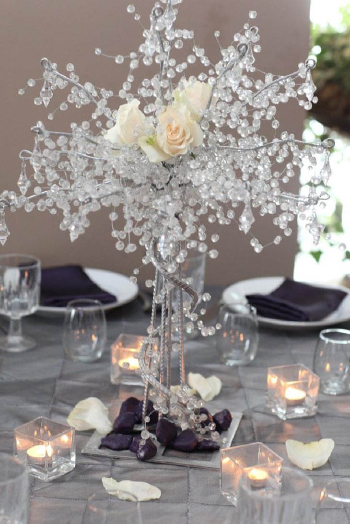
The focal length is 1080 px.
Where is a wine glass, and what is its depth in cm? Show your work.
Position in the image: (237, 334)
Edges: (236, 365), (239, 303)
Apparent span = √((239 - 236)² + (365 - 303)²) = 62 px
Real span ≈ 9.5 cm
Depth = focal length · real span / apparent span = 1080 · 9.5 / 62 = 165.5 cm
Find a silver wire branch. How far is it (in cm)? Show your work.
Position in the image: (287, 140)
Edges: (220, 147), (334, 142)
Apparent span = √((334 - 220)² + (147 - 142)²) = 114 px
Real span ≈ 14.1 cm
Depth = focal length · real span / apparent span = 1080 · 14.1 / 114 = 133.6 cm
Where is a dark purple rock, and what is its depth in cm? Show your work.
Position in the image: (117, 441)
Edges: (101, 441), (131, 441)
Apparent span = 131 - 101 = 30 px
Real span ≈ 3.9 cm
Depth = focal length · real span / apparent span = 1080 · 3.9 / 30 = 140.4 cm
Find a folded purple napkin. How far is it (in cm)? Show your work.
Position in the image: (69, 286)
Edges: (41, 282), (116, 297)
Apparent span = √((116 - 41)² + (297 - 282)²) = 76 px
Real span ≈ 13.2 cm
Depth = focal length · real span / apparent span = 1080 · 13.2 / 76 = 187.6 cm
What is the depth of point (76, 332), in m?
1.656
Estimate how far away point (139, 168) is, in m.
1.311
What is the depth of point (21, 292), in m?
1.721
